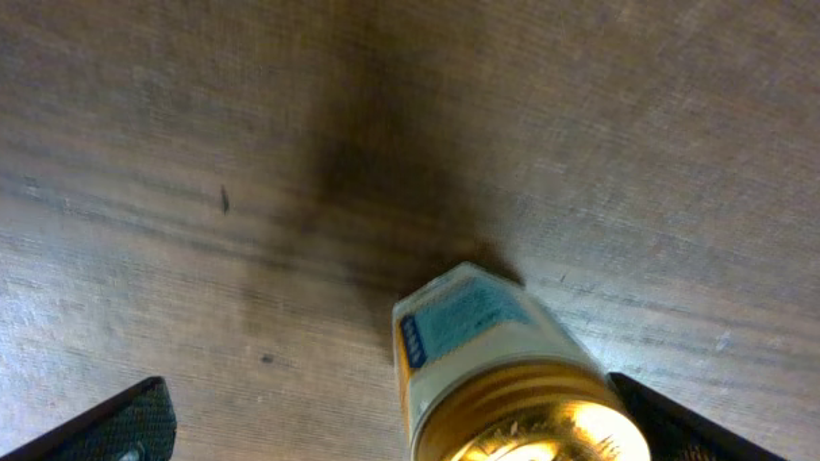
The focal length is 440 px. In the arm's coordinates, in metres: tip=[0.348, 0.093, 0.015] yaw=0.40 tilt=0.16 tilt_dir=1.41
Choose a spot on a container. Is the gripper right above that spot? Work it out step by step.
Container: pixel (518, 421)
Going straight down, the gripper lands at: (377, 331)
Gap right in the image ~ 0.020 m
Gap up in the image ~ 0.012 m (measured parallel to the ground, though from here the point appears below the landing spot)
Image right, in the arm's axes = (cos(yaw), sin(yaw)) = (cos(0.40), sin(0.40)) = (0.921, 0.389)
Image up, in the arm's axes = (-sin(yaw), cos(yaw)) = (-0.389, 0.921)
Move = gap right * image right + gap up * image up = 0.020 * (0.921, 0.389) + 0.012 * (-0.389, 0.921) = (0.014, 0.019) m
Goal = tip + move = (0.348, 0.093) + (0.014, 0.019) = (0.362, 0.112) m
Distance to move = sqrt(0.014**2 + 0.019**2) = 0.024 m
Lined up (within 0.02 m)? 0.024 >= 0.02, so no
